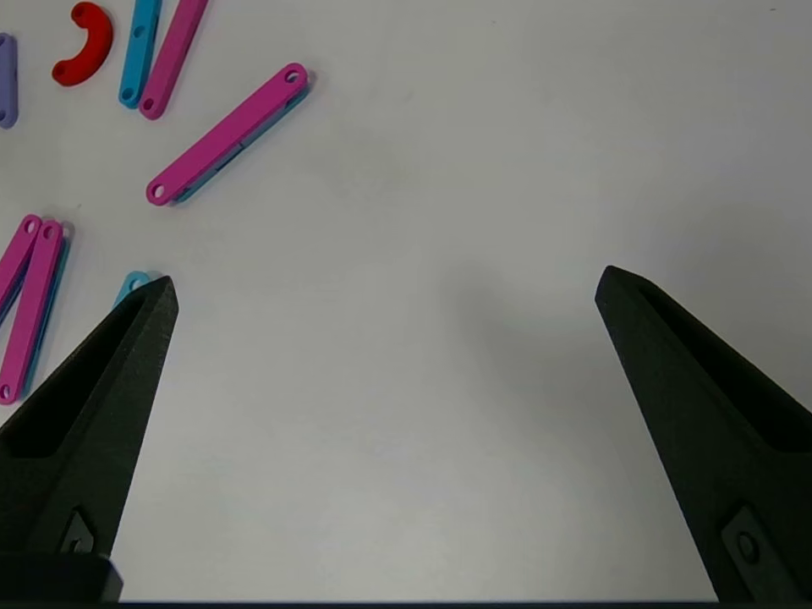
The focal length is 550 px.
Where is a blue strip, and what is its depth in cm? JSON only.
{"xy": [301, 96], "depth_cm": 35.2}
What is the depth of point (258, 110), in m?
0.343
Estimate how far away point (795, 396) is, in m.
0.236
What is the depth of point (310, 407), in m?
0.307
